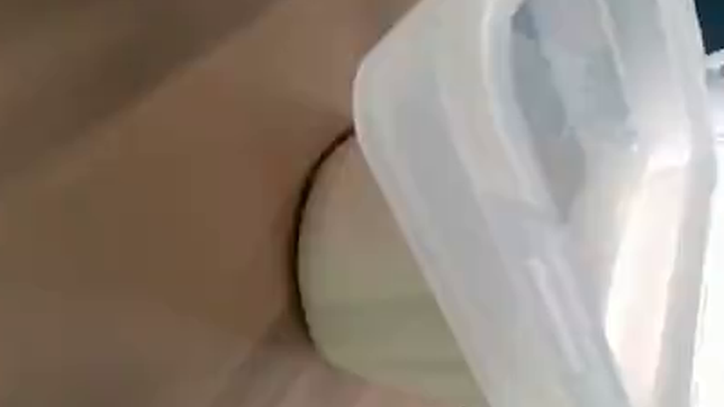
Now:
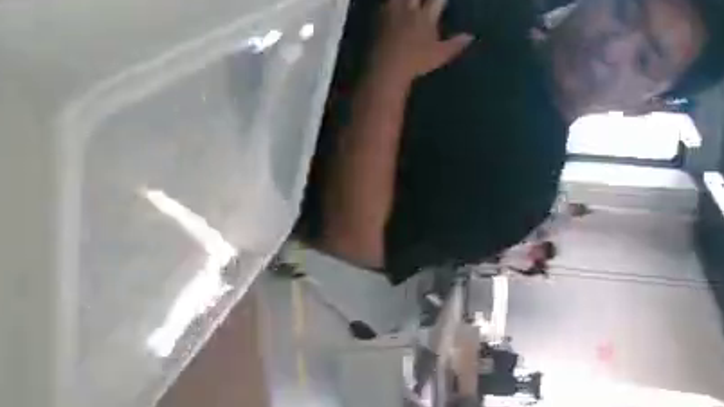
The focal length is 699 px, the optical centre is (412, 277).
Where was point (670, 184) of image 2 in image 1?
out of view
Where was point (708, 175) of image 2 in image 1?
out of view
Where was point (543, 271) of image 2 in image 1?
hidden
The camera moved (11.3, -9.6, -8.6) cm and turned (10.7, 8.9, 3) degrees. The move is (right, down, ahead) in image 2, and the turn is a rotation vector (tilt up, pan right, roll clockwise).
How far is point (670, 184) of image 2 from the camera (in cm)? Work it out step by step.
In image 1: out of view, so can't triangulate
Depth by eye ≈ 655.6 cm
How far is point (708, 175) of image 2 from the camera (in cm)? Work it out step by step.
In image 1: out of view, so can't triangulate
Depth by eye ≈ 633.3 cm
